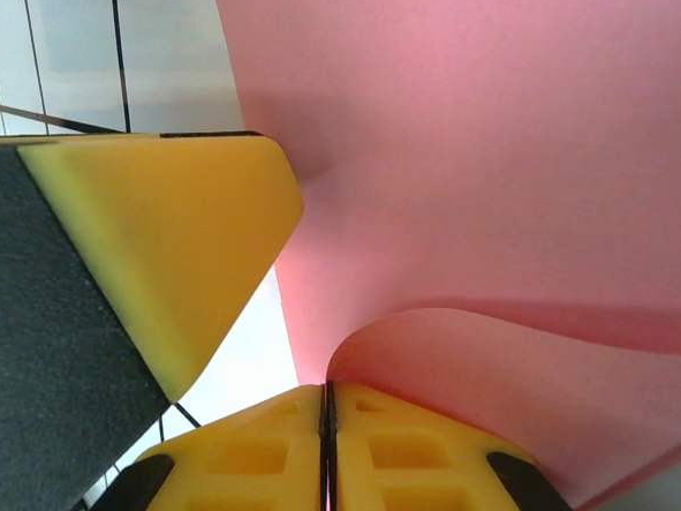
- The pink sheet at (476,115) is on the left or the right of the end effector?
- Right
